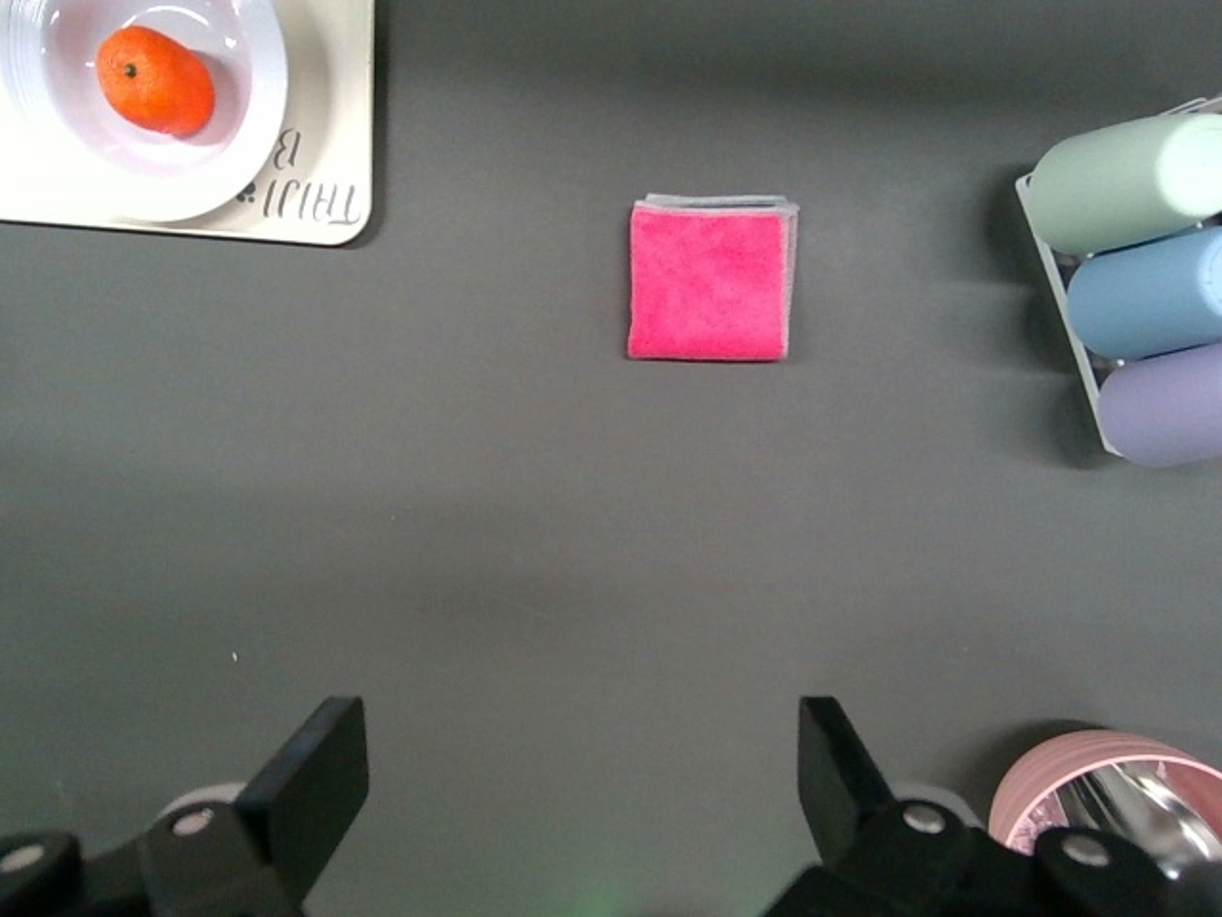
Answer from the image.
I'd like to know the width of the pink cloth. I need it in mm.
Approx. 119 mm.
